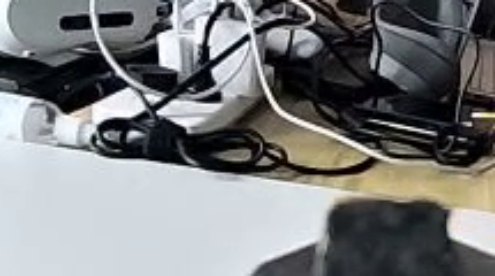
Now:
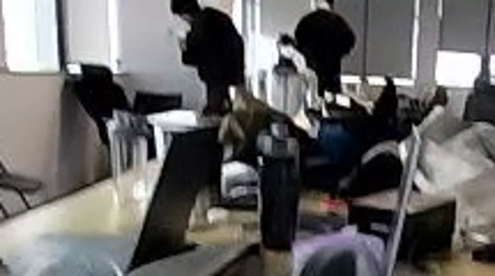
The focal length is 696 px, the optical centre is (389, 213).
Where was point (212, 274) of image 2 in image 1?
on the gripper
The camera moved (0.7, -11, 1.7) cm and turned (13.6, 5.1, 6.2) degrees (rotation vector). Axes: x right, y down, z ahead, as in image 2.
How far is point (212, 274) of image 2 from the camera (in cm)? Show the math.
Match in image 1: it moves with the camera, so can't triangulate
Estimated depth ≈ 8.1 cm
